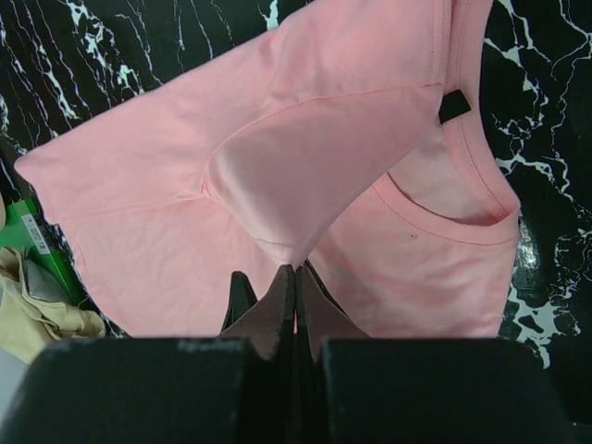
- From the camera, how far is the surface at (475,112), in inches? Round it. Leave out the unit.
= 9
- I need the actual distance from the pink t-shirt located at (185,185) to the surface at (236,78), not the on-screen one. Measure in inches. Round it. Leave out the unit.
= 5
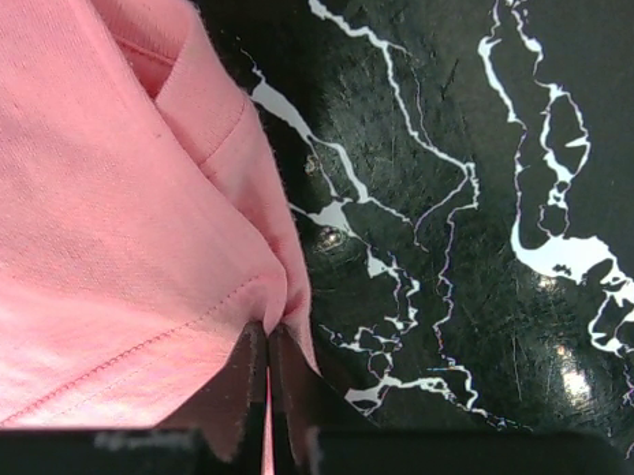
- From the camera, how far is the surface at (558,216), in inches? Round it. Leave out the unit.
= 6
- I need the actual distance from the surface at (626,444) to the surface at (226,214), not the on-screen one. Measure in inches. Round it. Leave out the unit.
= 7
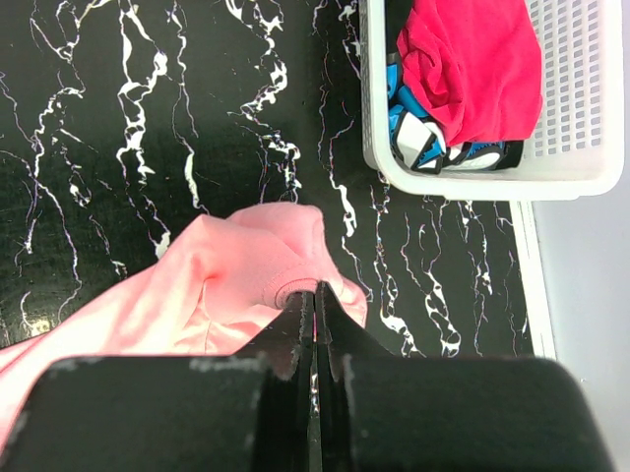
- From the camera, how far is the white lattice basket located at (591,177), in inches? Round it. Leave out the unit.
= 14
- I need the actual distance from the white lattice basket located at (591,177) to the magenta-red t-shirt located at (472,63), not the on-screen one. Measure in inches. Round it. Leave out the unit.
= 6
